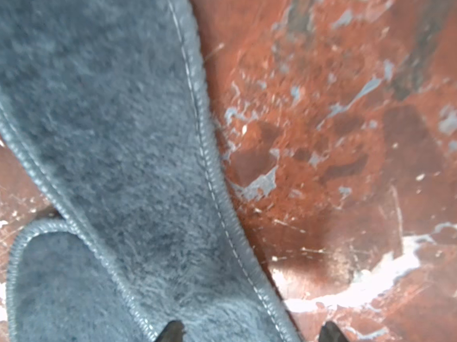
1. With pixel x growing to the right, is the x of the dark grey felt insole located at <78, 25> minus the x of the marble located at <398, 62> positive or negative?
Negative
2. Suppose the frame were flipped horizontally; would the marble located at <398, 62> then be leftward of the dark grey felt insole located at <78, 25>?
Yes
